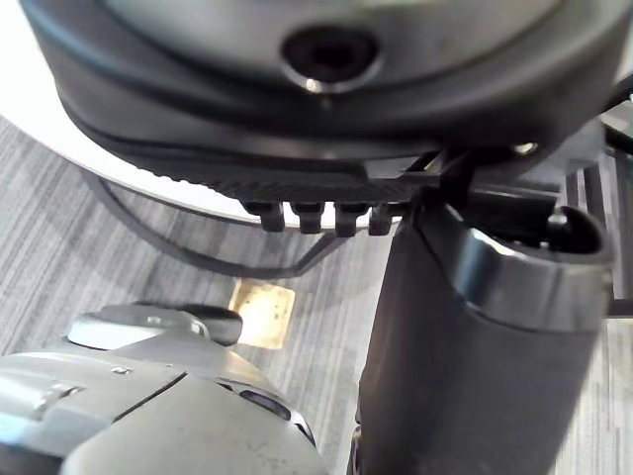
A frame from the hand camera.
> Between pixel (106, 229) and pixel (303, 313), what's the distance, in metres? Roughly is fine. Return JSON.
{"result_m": 0.41}
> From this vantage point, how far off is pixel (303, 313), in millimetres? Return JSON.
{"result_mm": 629}
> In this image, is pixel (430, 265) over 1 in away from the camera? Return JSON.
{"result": true}
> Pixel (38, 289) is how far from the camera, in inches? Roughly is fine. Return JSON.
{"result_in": 21}
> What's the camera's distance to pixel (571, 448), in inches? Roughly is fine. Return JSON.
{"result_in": 31}
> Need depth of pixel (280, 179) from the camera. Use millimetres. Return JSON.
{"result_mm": 67}
